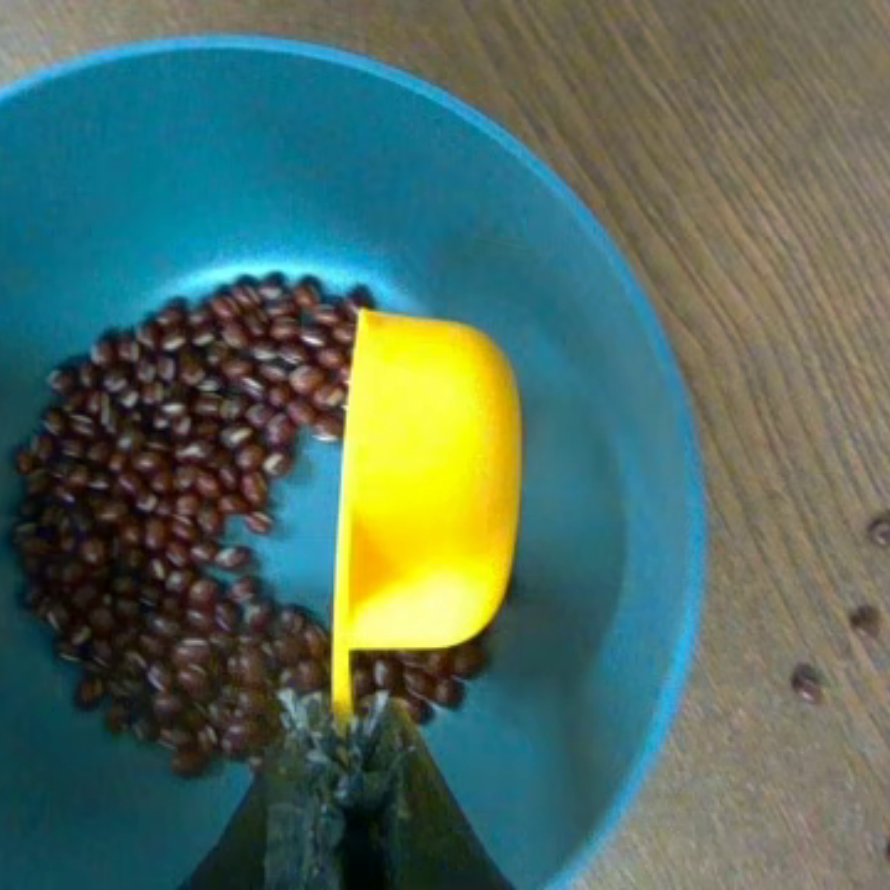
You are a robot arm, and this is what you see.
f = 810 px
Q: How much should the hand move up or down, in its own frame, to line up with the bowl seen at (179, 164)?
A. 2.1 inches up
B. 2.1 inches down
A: A. 2.1 inches up
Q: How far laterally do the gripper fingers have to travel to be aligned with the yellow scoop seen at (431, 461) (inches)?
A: 0.4 inches to the right
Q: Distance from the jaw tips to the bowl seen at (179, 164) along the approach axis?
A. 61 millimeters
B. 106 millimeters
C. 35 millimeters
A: B. 106 millimeters
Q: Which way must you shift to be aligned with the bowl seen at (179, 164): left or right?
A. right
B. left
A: B. left
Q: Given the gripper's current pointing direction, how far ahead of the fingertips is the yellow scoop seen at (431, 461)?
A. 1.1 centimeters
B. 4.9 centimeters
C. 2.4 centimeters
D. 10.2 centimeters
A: B. 4.9 centimeters
